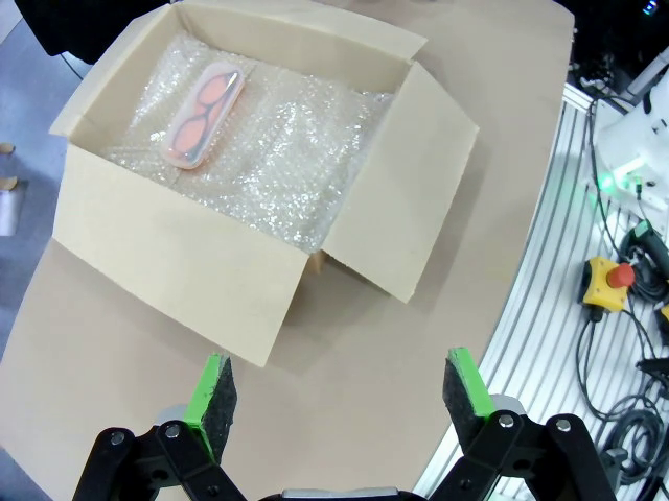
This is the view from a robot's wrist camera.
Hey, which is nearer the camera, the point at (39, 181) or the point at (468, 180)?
The point at (468, 180) is nearer.

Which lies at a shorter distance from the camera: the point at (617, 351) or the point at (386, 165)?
The point at (386, 165), I think.

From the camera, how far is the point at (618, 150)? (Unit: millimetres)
584 mm from the camera.

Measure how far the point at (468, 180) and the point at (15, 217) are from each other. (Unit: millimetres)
Estimated: 2014 mm.

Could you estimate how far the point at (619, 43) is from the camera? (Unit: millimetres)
Approximately 1547 mm.

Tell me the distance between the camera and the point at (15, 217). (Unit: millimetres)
About 1414 mm from the camera.

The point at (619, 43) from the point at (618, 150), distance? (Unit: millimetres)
Best guess: 1852 mm.

